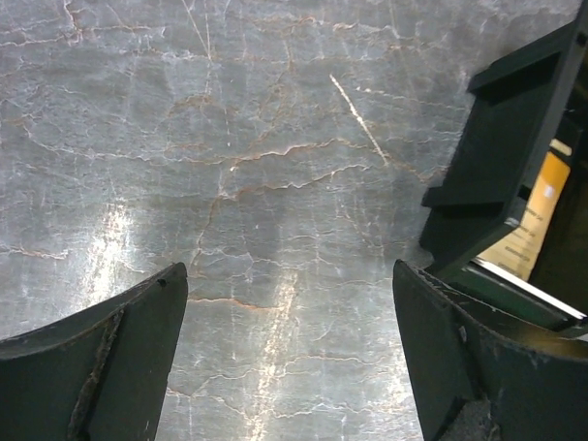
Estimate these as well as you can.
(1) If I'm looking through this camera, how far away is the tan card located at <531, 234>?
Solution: Its depth is about 11.0 inches.
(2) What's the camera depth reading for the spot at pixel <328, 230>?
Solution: The depth is 9.5 inches.
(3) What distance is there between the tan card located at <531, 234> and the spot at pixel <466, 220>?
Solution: 3.8 inches
